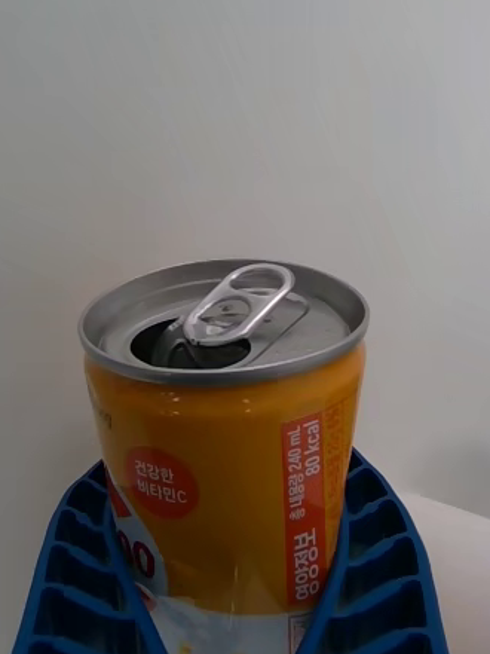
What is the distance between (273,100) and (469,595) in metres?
0.154

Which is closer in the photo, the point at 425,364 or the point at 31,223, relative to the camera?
the point at 31,223

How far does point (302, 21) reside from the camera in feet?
0.597

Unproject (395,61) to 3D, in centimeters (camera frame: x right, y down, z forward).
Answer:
(5.4, -9.4, 20.1)

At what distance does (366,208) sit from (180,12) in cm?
8.8

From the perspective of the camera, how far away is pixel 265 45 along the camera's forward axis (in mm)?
177

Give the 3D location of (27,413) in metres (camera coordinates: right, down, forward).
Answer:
(-0.058, 0.023, 0.155)

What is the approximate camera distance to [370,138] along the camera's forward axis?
0.199m

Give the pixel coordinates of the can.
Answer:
(223,436)

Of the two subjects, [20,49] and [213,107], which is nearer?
[20,49]

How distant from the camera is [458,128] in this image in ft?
0.715

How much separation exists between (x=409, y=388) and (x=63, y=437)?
0.407 ft

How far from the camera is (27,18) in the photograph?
144 mm

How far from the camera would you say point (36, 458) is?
0.517ft

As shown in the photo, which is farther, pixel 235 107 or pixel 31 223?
pixel 235 107

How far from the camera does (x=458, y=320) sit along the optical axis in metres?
0.227

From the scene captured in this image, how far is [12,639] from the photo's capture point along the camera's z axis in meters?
0.160
